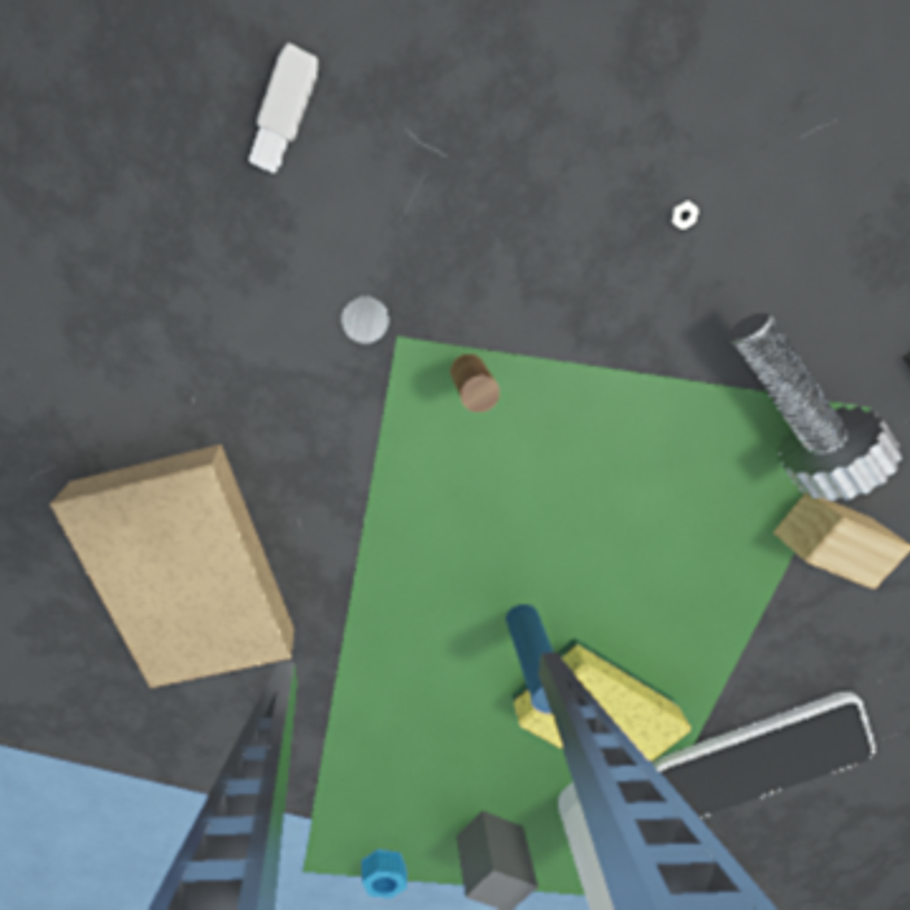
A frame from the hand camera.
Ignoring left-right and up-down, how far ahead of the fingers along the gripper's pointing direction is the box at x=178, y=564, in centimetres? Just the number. 18.9
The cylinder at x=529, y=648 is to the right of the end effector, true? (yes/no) yes
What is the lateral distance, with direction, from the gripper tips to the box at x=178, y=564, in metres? left: 0.113
